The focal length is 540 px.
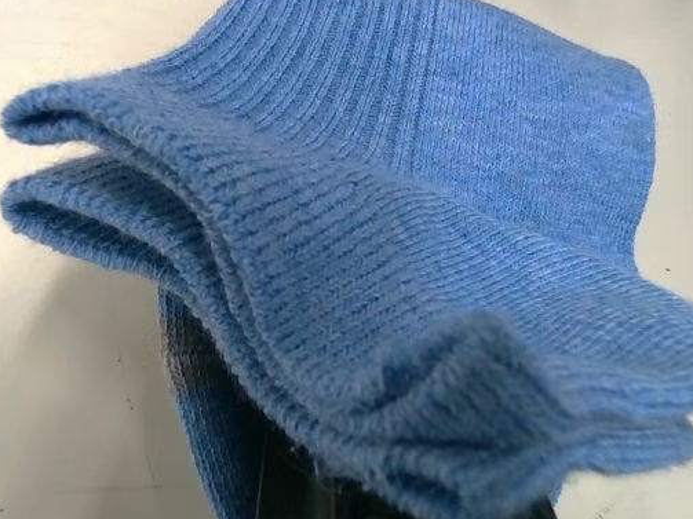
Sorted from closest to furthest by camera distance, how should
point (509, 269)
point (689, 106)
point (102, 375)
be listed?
point (509, 269) → point (102, 375) → point (689, 106)

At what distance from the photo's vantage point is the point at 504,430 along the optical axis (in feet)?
0.176

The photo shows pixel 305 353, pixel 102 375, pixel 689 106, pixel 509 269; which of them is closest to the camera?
pixel 305 353

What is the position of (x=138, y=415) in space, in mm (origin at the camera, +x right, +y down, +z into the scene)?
(-41, 31, 104)

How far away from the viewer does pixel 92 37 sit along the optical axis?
5.56 inches

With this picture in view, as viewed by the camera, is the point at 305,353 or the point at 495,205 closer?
the point at 305,353

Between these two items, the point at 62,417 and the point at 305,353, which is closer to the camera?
the point at 305,353

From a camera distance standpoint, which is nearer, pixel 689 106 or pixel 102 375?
pixel 102 375

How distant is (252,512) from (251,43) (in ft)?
0.240

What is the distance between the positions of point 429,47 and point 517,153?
26mm

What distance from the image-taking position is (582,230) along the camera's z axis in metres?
0.108

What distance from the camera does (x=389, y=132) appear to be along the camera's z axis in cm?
9.6

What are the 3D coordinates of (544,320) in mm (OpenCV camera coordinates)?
(25, 8, 69)

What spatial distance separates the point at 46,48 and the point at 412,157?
0.350 ft

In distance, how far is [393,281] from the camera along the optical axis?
0.062 m

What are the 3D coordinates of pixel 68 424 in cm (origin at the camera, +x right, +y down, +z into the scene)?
(-5.4, 3.2, 10.2)

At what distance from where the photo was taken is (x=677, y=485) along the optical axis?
0.390 ft

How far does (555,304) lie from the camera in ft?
0.240

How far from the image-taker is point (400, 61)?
0.100 meters

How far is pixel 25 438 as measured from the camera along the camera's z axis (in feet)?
0.327

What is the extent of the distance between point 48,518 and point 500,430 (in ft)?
0.281

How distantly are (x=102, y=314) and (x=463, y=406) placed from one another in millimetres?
86
